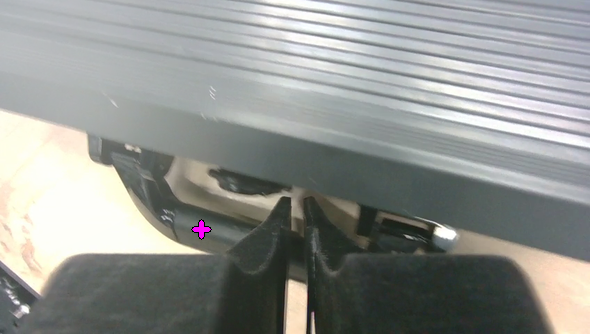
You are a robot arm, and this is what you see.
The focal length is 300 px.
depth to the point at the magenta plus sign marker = 15.0 centimeters
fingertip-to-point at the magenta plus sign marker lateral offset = 4.7 centimeters left
